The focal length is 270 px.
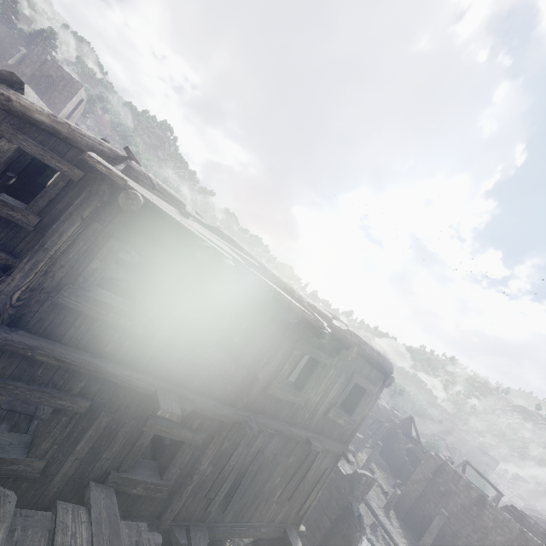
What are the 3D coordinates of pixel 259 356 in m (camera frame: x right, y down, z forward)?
(-0.29, 1.85, 6.07)

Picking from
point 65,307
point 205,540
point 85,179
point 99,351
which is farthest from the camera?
point 205,540

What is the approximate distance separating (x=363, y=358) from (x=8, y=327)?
7587 millimetres

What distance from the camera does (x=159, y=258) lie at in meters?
4.52

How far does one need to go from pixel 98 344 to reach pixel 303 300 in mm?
4027

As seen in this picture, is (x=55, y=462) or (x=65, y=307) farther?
(x=55, y=462)

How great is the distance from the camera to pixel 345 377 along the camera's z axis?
7582 mm

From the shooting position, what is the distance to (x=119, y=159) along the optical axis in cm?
577

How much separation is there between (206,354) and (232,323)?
8.69 ft

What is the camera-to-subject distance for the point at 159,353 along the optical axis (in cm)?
497

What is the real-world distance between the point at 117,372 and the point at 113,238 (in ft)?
7.33

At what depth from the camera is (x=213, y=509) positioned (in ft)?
20.9

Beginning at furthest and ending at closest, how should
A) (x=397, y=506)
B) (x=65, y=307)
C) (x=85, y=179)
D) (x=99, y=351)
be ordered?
(x=397, y=506), (x=85, y=179), (x=99, y=351), (x=65, y=307)

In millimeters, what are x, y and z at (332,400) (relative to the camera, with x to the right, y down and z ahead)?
(1643, 3535, 7566)

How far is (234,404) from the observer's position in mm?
6051

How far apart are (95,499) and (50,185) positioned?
572 centimetres

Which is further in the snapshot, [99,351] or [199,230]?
[99,351]

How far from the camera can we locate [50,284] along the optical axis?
13.0 feet

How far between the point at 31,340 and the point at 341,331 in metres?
6.10

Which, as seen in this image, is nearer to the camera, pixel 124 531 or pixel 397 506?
pixel 124 531

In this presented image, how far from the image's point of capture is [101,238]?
13.6ft

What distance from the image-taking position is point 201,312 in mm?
5207

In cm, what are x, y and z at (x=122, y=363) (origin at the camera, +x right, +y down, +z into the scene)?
(-259, 155, 470)
